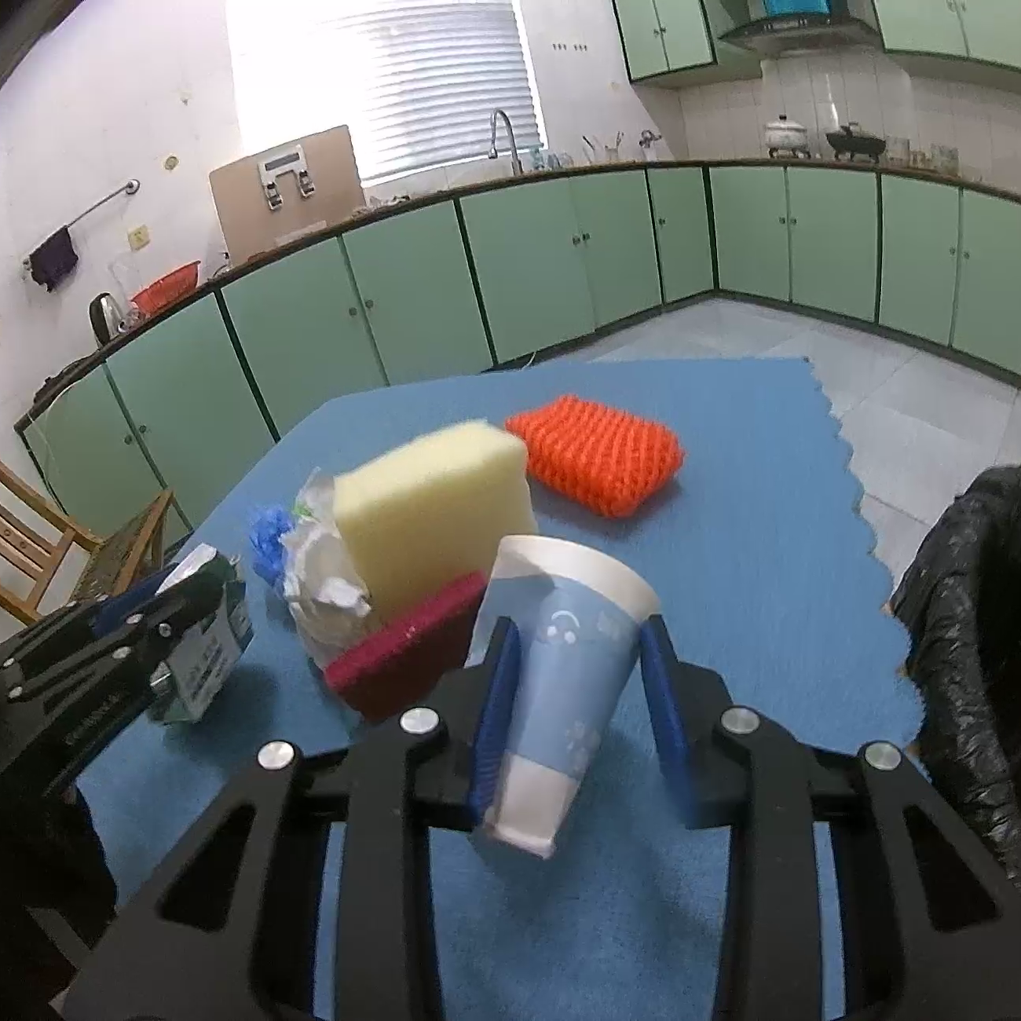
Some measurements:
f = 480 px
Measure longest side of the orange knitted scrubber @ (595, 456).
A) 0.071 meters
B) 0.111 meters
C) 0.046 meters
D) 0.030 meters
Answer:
B) 0.111 meters
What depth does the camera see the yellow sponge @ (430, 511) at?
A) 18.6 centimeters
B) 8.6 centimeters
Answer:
A) 18.6 centimeters
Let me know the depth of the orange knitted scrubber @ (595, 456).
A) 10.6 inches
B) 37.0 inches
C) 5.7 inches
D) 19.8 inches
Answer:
A) 10.6 inches
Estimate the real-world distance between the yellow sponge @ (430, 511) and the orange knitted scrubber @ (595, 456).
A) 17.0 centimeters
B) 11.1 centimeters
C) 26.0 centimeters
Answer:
B) 11.1 centimeters
